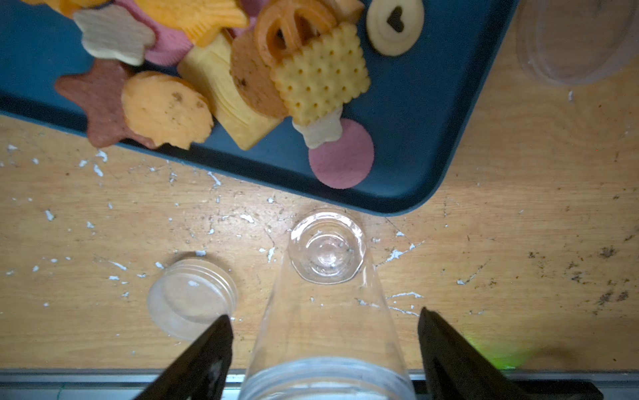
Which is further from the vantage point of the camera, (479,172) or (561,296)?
(561,296)

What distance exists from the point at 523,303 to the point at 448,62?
19.5 centimetres

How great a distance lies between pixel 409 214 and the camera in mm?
165

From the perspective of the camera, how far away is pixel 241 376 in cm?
21.8

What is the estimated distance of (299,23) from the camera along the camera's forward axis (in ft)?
0.372

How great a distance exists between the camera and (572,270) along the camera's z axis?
0.592ft

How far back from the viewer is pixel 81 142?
5.93 inches

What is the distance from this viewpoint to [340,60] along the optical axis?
11.4 cm

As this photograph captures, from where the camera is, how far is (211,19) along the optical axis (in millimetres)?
109

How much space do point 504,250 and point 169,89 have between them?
0.246m

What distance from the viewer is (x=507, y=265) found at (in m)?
0.179

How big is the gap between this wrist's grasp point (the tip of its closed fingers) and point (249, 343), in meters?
0.152

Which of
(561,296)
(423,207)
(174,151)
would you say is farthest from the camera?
(561,296)

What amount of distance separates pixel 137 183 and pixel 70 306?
0.445 feet

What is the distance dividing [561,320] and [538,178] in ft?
0.440

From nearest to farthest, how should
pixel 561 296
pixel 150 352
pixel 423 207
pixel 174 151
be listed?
pixel 174 151
pixel 423 207
pixel 561 296
pixel 150 352

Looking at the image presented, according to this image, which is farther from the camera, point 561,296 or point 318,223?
point 561,296

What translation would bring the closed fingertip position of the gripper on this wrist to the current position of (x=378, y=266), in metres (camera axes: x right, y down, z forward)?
(0.043, 0.001, 0.084)

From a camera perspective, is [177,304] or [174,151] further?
[177,304]

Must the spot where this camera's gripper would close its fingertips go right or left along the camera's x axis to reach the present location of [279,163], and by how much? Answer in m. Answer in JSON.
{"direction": "left", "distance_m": 0.030}

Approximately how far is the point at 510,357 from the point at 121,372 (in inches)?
14.81

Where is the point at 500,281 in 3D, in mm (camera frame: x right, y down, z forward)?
(145, 64, 184)

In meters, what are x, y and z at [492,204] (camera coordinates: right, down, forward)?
(0.122, 0.004, 0.162)

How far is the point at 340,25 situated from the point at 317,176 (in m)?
0.079

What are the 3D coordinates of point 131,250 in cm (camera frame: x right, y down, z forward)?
(-15.2, 3.8, 17.6)

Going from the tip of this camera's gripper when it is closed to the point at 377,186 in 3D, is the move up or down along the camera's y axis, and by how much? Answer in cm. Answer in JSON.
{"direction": "up", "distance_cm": 5.8}

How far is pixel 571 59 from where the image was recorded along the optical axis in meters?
0.131
